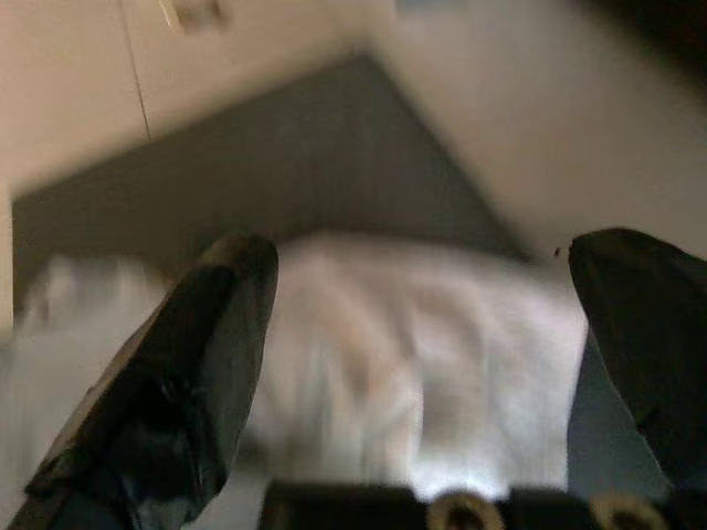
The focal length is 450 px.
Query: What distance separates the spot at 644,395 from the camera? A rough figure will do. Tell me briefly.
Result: Measured from the camera, the spot at 644,395 is 3 in away.
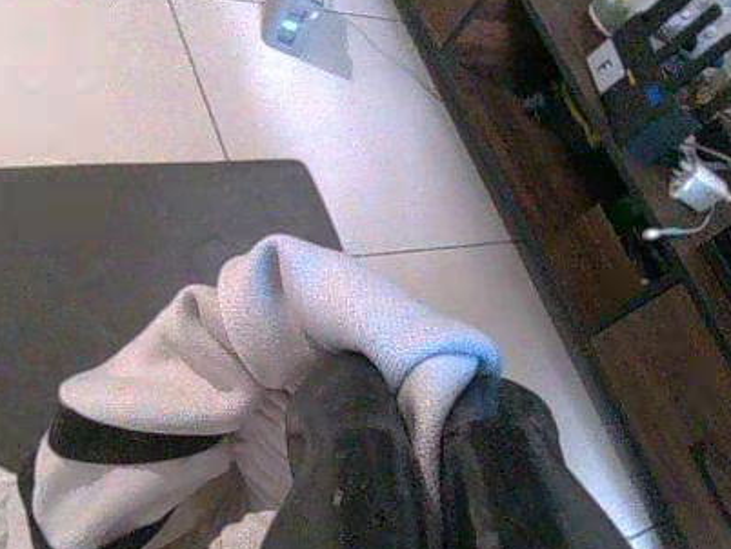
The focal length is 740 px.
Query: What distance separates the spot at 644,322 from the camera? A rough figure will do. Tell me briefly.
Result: Measured from the camera, the spot at 644,322 is 43 in away.
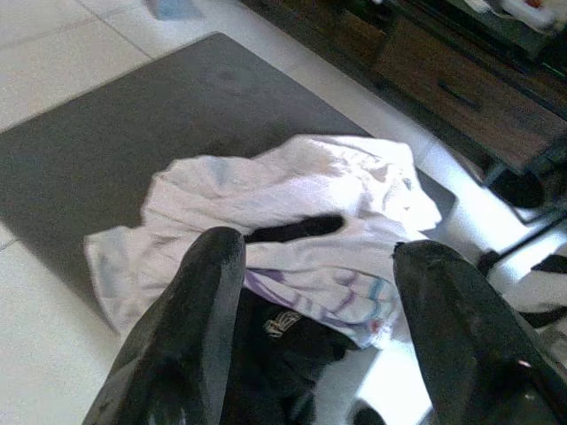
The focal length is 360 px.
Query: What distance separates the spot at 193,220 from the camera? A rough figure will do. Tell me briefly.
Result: Measured from the camera, the spot at 193,220 is 15 in away.
